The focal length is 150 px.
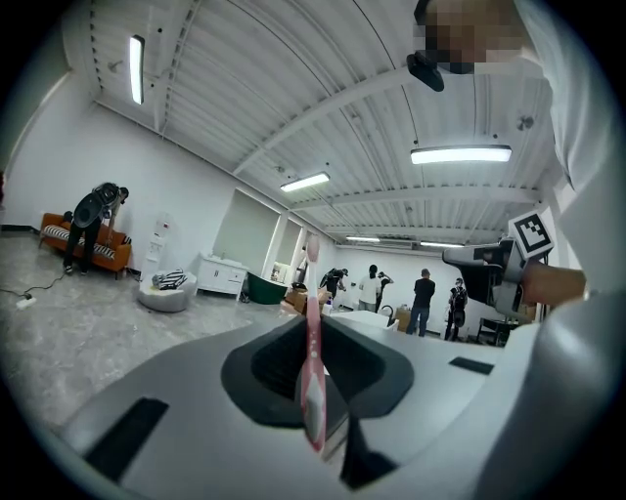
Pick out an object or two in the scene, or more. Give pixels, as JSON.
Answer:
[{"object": "pink toothbrush", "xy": [312, 376]}]

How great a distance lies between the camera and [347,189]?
2.90m

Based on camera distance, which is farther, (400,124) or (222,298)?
(222,298)

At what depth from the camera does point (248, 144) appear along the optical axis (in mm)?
2134

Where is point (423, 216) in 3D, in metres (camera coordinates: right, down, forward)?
(2.544, -0.703, 2.916)

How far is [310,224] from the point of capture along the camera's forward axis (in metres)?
5.20

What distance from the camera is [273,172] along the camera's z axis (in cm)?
288.8

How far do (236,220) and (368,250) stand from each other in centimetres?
455.0

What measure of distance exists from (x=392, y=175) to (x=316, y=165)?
131.3 centimetres

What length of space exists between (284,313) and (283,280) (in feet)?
5.66

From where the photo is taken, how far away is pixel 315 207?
373.0 centimetres

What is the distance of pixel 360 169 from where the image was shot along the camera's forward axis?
222.2 cm

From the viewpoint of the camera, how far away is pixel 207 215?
273.4cm

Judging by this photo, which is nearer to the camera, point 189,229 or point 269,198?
point 189,229

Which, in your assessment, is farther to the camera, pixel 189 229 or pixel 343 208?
pixel 343 208

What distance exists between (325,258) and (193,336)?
507.8cm

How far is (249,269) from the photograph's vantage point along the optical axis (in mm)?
3741

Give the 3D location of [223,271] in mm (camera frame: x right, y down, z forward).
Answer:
(-1834, 523, 2719)
